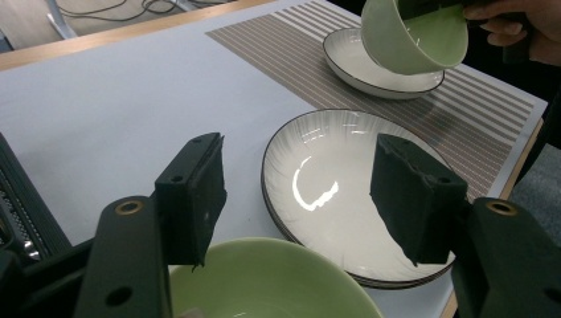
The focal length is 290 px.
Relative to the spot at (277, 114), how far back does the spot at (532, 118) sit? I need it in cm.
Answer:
6.6 cm.
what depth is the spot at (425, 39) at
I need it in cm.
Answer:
33.1 cm.
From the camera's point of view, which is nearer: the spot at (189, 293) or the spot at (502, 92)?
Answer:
The spot at (189, 293).
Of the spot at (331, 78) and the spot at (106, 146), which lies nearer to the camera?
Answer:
The spot at (106, 146).
